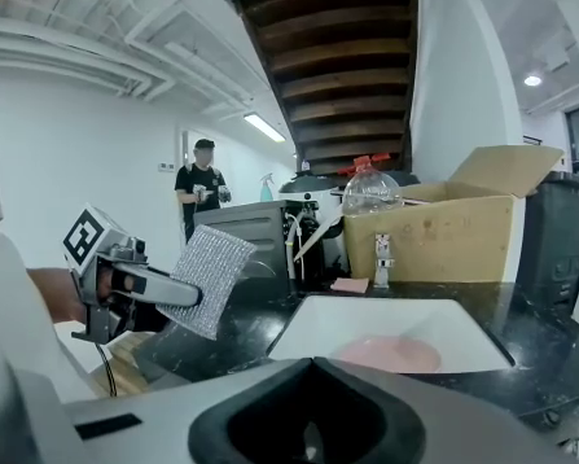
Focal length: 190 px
Query: Looking at this photo, is the cardboard box at pixel x=444, y=233 or the point at x=345, y=163 farther from where the picture was taken?
Result: The point at x=345, y=163
Query: Depth reading at the point at x=415, y=306 (centimeters)?
Result: 41.7 centimetres
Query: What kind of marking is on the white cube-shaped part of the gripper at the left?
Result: A black-and-white square tag pattern
Query: closer one? the point at x=218, y=290 / the point at pixel x=382, y=255
Result: The point at x=218, y=290
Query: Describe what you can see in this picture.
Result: A gripper holds a silvery textured sponge or pad near a dark countertop with a white basin, an open cardboard box and a clear plastic bottle, while a person in dark clothes stands in the background beneath white pipes and near a wooden staircase.
Query: In this image, which is closer: the point at x=485, y=266 or the point at x=272, y=105?
Result: The point at x=485, y=266
